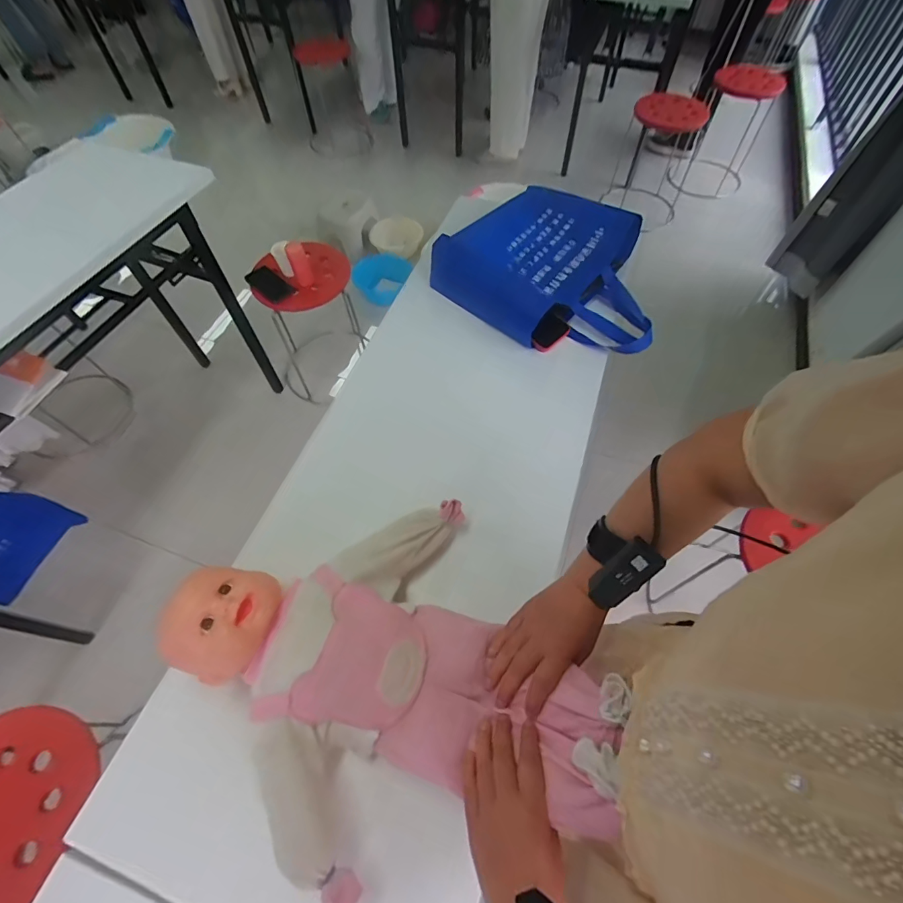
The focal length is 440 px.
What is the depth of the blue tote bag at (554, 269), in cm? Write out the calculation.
Opposite edges: (431, 251), (633, 251)
True size: about 36.5 cm
Apparent size = 633 - 431 = 202 px
Distance from the camera = focal length * true size / apparent size = 440 * 36.5 / 202 = 79.5 cm
